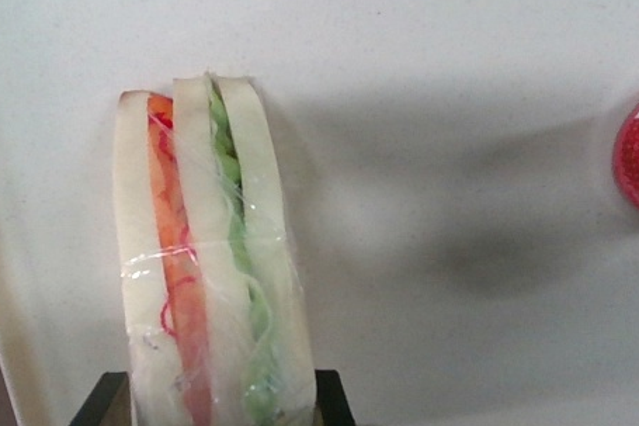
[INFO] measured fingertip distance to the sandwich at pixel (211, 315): 4.2 centimetres
